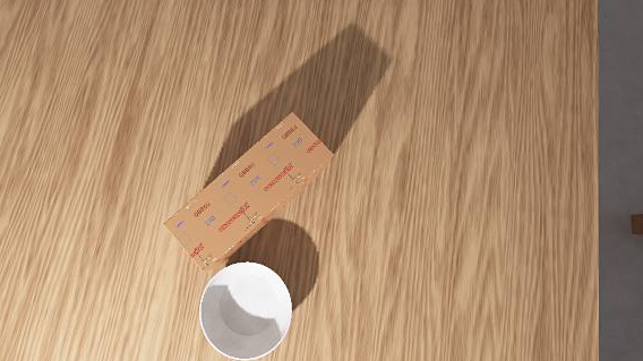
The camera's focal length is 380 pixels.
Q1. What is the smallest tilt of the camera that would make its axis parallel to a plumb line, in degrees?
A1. approximately 10°

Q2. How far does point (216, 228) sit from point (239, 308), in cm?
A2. approximately 16 centimetres

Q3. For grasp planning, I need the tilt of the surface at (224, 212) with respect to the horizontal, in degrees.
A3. approximately 0°

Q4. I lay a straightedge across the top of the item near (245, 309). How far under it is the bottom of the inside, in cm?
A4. approximately 4 centimetres

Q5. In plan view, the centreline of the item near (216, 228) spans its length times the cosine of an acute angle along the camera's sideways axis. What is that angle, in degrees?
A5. approximately 43°

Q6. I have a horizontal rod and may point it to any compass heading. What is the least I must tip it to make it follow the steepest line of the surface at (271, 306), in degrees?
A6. approximately 2°

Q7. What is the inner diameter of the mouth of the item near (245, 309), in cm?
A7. approximately 12 centimetres

